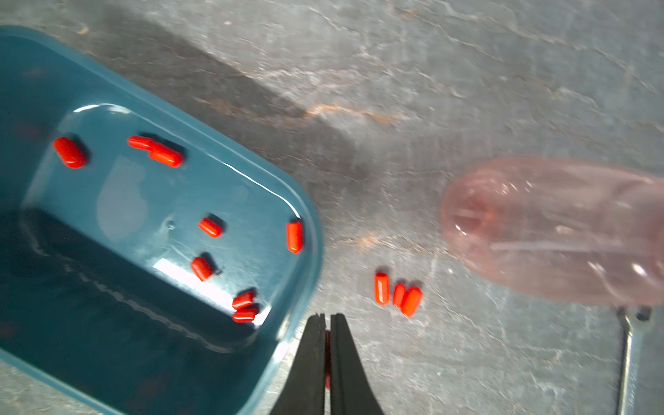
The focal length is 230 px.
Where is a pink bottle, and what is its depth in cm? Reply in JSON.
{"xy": [538, 221], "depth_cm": 20.2}
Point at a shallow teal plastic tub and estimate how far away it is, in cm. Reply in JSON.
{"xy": [116, 327], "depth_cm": 18.8}
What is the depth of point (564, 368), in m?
0.207
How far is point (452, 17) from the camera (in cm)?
19.8
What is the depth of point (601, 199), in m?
0.204
